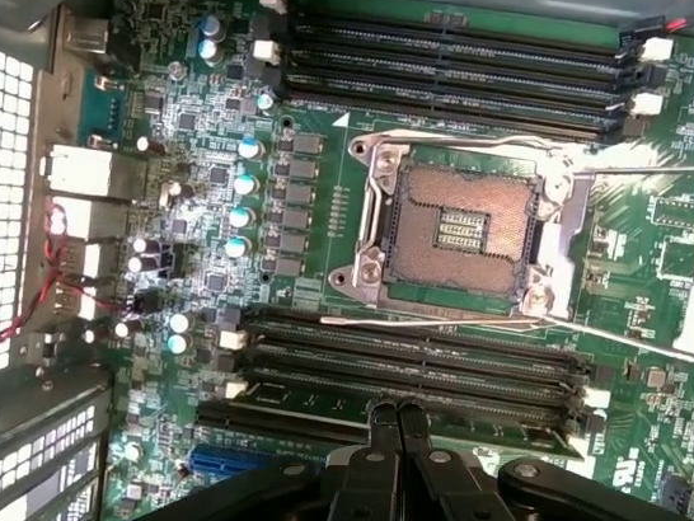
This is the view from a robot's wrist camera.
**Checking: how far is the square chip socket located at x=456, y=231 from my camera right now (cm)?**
20.7

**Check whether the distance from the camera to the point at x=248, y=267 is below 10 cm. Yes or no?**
No

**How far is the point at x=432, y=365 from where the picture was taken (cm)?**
20.9

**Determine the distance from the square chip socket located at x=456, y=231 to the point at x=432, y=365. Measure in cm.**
5.7

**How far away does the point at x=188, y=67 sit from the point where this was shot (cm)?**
21.6

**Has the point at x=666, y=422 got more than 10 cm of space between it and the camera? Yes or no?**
Yes

